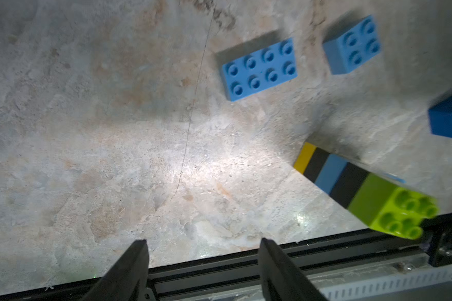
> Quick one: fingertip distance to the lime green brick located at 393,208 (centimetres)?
Roughly 13.9 centimeters.
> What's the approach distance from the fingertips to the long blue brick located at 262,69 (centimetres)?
Roughly 10.4 centimeters.
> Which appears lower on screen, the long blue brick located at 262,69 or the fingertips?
The fingertips.
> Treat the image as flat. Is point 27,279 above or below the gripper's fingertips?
Below.
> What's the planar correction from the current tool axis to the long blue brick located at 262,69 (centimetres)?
Right 5.3 centimeters, then up 7.9 centimeters.
